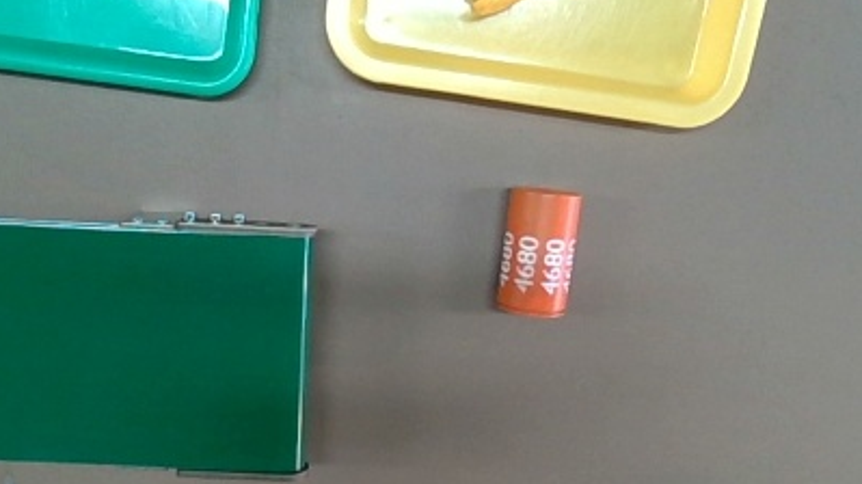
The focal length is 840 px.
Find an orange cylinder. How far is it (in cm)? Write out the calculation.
Position in the image: (545, 217)
Edges: (529, 313), (547, 189)
Apparent span = sqrt((547 - 529)**2 + (313 - 189)**2) = 125 px
Physical span ~ 8.0 cm
Distance = focal length * physical span / apparent span = 840 * 8.0 / 125 = 53.8 cm
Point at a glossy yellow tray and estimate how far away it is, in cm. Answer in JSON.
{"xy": [640, 35], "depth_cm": 54.0}
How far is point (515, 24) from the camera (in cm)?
53.7
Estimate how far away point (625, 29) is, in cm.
53.8
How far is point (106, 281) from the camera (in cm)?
49.4
